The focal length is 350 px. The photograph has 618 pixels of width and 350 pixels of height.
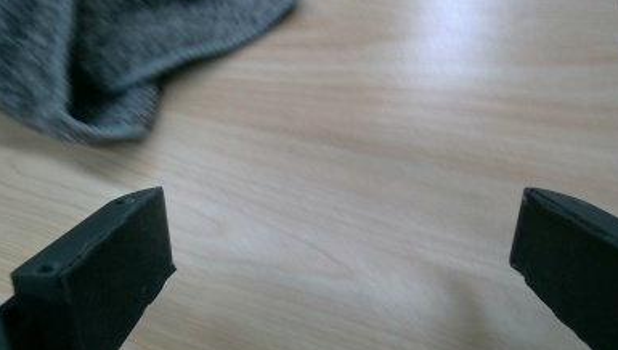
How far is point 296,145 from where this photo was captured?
14.9cm

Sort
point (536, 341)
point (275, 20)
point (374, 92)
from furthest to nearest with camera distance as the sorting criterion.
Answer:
1. point (275, 20)
2. point (374, 92)
3. point (536, 341)

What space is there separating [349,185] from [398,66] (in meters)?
0.07

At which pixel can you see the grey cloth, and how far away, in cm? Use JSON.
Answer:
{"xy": [108, 48], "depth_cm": 17.0}

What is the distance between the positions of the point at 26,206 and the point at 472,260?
17.4 centimetres

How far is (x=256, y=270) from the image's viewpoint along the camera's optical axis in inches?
4.76

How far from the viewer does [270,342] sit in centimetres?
10.8

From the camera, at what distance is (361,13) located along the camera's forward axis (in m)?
0.20

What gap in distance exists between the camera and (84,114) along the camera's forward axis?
162 mm

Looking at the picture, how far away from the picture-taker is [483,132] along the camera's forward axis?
0.14 m

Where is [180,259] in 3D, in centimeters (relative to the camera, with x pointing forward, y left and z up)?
(12.5, 4.6, -3.0)

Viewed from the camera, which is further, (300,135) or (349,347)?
(300,135)

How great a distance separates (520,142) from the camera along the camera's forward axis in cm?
14.1

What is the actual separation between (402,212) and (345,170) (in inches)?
1.08

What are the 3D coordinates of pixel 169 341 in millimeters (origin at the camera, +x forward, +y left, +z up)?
(111, 45, -53)

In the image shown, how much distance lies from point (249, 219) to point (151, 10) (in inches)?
5.13

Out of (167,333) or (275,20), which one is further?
(275,20)

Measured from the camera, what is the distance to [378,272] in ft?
0.39
